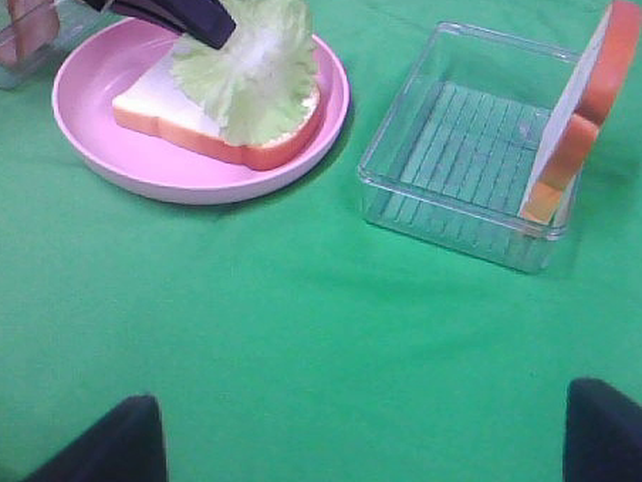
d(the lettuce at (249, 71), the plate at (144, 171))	4 in
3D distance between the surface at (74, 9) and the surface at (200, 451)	17 in
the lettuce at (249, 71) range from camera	19 in
